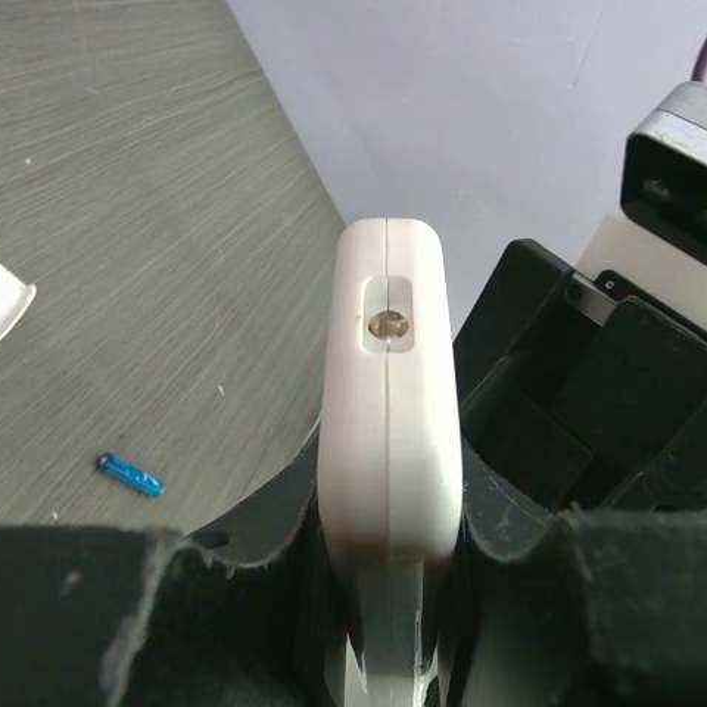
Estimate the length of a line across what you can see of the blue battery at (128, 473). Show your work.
Actual size ~ 4.3 cm
Edge pixels: (98, 458), (161, 491)
Apparent size = sqrt((161 - 98)**2 + (491 - 458)**2) = 71 px
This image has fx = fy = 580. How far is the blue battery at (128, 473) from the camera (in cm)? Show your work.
Depth = focal length * actual size / apparent size = 580 * 4.3 / 71 = 35.1 cm
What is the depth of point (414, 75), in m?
0.66
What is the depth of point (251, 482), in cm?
44.2
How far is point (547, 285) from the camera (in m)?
0.19
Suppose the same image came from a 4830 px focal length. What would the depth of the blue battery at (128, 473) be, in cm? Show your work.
Depth = focal length * actual size / apparent size = 4830 * 4.3 / 71 = 292.5 cm
